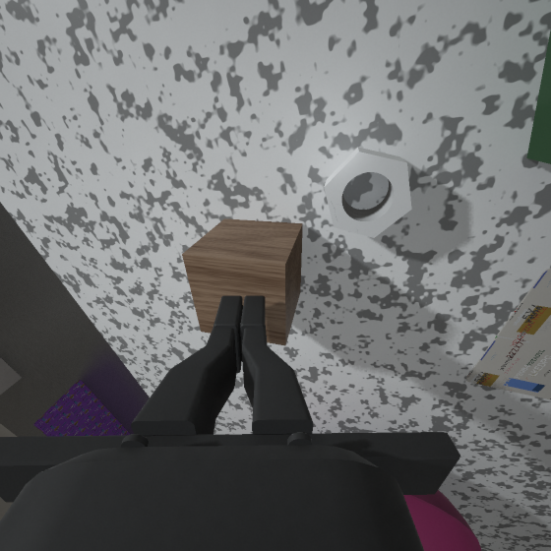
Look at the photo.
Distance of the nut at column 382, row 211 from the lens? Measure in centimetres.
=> approximately 11.3 centimetres
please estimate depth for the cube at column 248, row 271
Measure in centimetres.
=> approximately 10.6 centimetres
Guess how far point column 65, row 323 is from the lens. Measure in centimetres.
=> approximately 164.0 centimetres
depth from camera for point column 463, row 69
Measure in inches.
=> approximately 3.6 inches
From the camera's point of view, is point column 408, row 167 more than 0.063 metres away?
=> yep
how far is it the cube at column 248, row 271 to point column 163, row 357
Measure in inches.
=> approximately 7.0 inches
